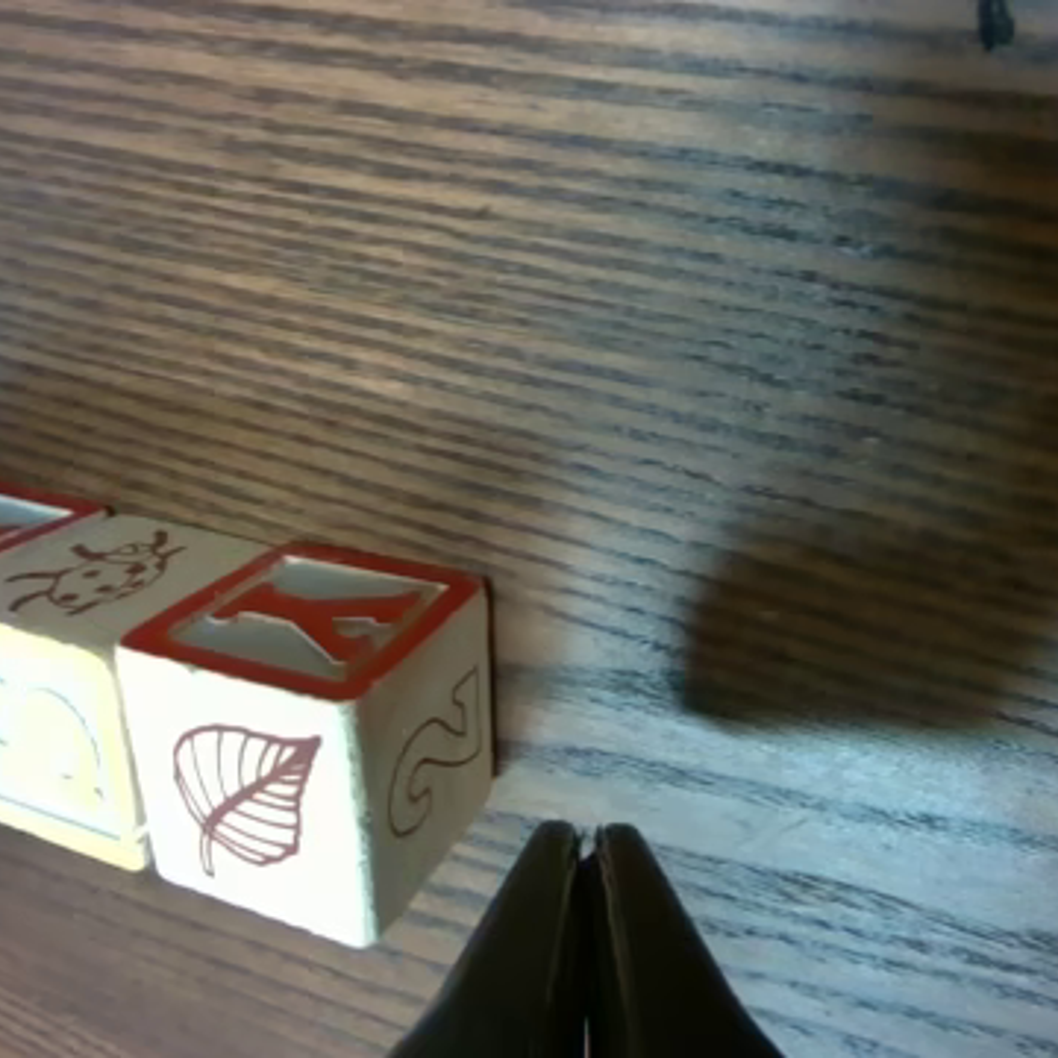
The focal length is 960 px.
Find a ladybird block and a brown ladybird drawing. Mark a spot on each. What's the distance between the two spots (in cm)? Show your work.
Ladybird block: at (24, 621), depth: about 10.3 cm
Brown ladybird drawing: at (110, 574), depth: about 11.4 cm
Difference across the image: about 0.6 cm
Depth difference = 11.4 - 10.3 = 1.1 cm
Straight-line distance = sqrt(difference across the image^2 + depth difference^2) = sqrt(0.6^2 + 1.1^2) = 1.3 cm
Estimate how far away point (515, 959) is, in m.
0.065
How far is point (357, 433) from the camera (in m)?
0.113
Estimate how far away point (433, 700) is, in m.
0.103
